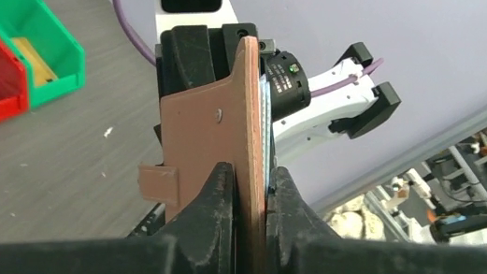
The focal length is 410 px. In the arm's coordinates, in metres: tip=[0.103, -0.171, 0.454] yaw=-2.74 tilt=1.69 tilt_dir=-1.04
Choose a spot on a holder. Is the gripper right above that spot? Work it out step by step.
Holder: pixel (209, 125)
Where the gripper would land: below the image
Gap right in the image ≈ -0.018 m
Gap up in the image ≈ 0.008 m
Image right, in the arm's axes = (cos(yaw), sin(yaw)) = (cos(-2.74), sin(-2.74)) = (-0.920, -0.391)
Image up, in the arm's axes = (-sin(yaw), cos(yaw)) = (0.391, -0.920)
Move = gap right × image right + gap up × image up = -0.018 × (-0.920, -0.391) + 0.008 × (0.391, -0.920) = (0.020, 0.000) m
Target = tip + move = (0.103, -0.171) + (0.020, 0.000) = (0.123, -0.171) m
Distance to move = √(0.020² + 0.000²) = 0.02000 m
Lined up (within 0.02 m)? 0.02000 ≥ 0.02, so no
